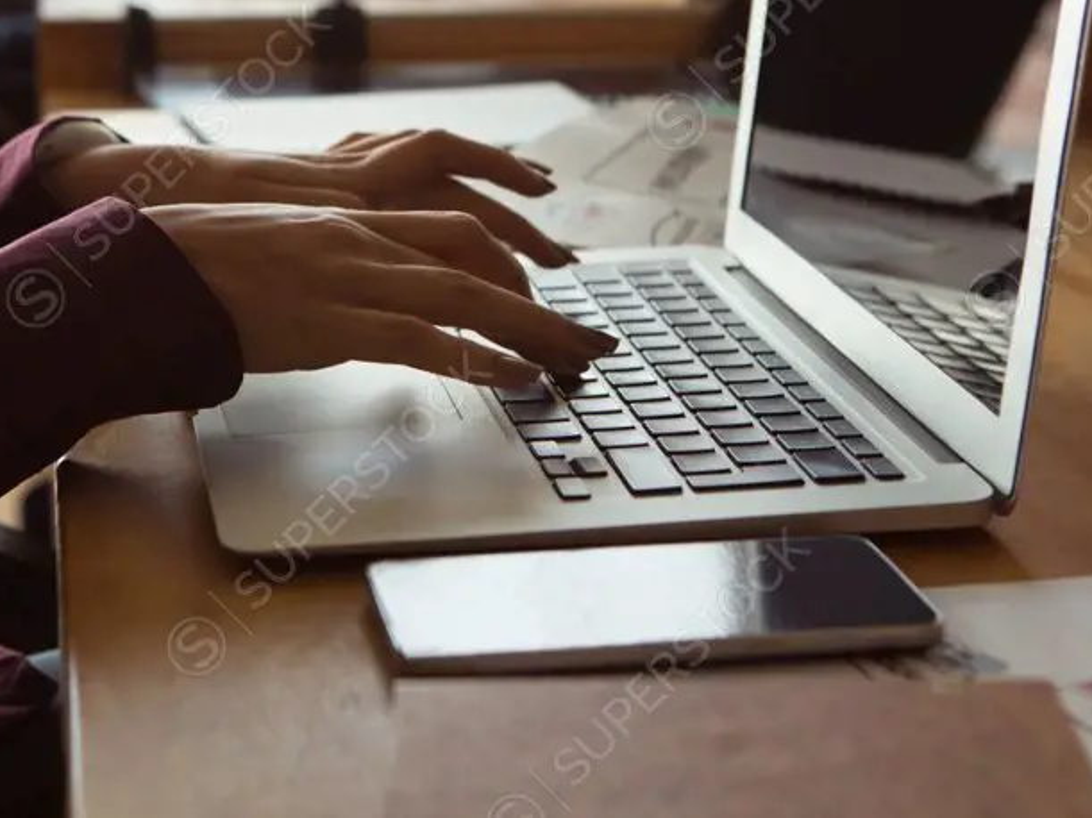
**Question:** Need the smartphone on desk at [647, 606]'s length. [centimeters]
**Answer:** 14.2cm.

**Question:** Is it the laptop keyboard at [680, 395] or the white paper at [385, 116] that's farther from the camera?
**Answer:** The white paper.

